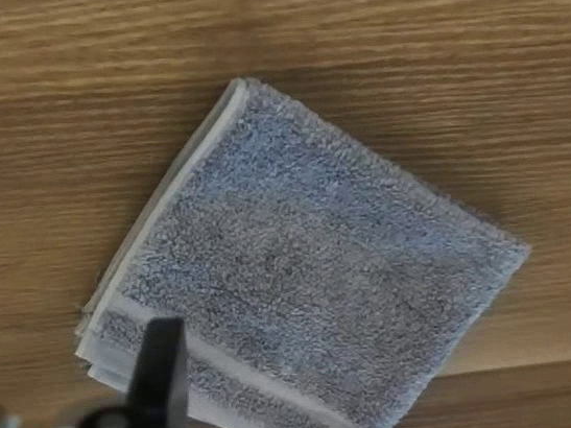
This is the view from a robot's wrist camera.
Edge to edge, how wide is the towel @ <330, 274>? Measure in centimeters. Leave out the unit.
17.3
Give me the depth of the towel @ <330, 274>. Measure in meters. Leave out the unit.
0.375
